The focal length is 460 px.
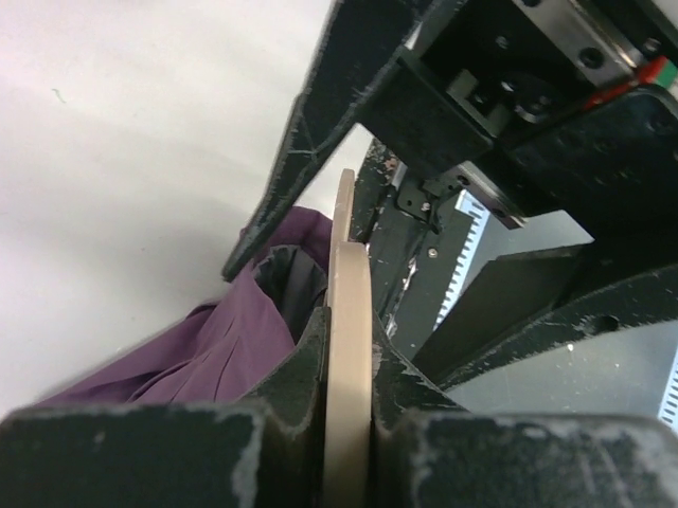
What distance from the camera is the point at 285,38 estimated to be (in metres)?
0.51

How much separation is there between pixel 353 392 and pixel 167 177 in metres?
0.45

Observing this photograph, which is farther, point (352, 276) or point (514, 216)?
point (514, 216)

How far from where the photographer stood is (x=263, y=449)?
33mm

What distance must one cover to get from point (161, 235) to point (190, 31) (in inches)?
8.67

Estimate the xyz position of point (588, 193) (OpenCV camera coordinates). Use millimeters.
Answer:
(70, -17, 125)

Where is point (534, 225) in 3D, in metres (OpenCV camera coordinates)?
(0.248, -0.036, 0.572)

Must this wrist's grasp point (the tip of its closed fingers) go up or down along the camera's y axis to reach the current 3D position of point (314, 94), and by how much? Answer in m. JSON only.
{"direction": "up", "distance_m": 0.060}

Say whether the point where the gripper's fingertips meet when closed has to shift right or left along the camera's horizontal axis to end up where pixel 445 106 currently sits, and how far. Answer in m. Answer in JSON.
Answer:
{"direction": "right", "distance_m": 0.029}

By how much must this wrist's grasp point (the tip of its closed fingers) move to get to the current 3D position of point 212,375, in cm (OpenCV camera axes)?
(-12.2, 9.5, 28.4)

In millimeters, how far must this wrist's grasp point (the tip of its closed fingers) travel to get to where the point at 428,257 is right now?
399

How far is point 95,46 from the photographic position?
0.47 m

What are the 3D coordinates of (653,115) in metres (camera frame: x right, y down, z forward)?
(0.067, -0.029, 0.094)

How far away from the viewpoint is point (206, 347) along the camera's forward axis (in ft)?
1.50

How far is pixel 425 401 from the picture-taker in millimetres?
74

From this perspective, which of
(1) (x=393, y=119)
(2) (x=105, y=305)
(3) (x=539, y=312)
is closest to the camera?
(3) (x=539, y=312)

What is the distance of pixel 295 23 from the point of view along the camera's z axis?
1.694ft

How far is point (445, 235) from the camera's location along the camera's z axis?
0.54 m

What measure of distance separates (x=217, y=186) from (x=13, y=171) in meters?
0.19

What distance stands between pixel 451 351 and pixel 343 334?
82 mm

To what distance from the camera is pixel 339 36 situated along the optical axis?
0.11 metres

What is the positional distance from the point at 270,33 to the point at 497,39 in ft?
1.46

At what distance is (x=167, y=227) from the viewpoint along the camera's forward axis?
0.47 metres

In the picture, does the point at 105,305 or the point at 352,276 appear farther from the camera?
the point at 105,305

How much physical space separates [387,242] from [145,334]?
27.4 centimetres

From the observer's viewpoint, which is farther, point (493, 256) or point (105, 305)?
point (493, 256)

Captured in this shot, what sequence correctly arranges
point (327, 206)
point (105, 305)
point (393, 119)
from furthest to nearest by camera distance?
point (327, 206) > point (105, 305) > point (393, 119)
